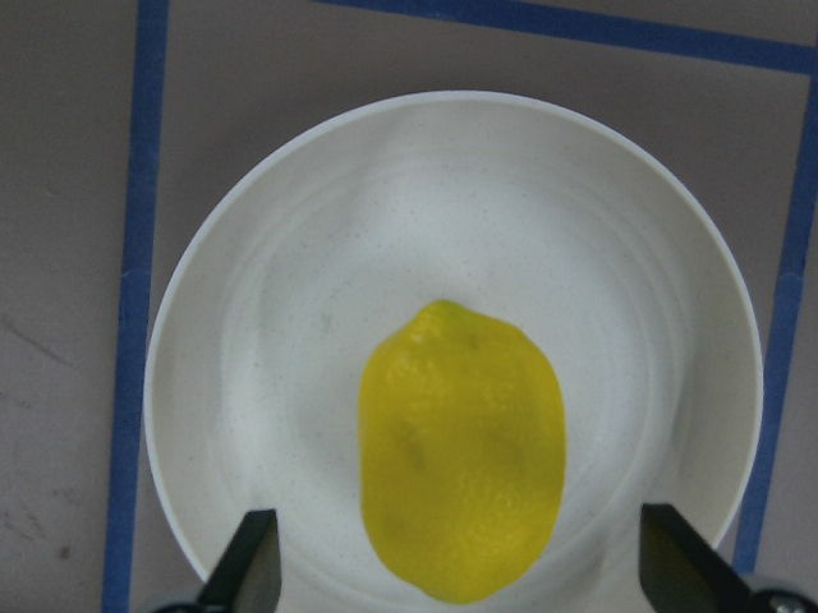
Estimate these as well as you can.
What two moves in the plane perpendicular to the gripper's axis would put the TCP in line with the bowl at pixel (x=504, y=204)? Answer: Right: 2.0 cm, up: 8.7 cm.
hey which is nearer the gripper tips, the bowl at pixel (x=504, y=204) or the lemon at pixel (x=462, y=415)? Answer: The lemon.
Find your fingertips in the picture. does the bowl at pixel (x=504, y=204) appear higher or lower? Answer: Higher.
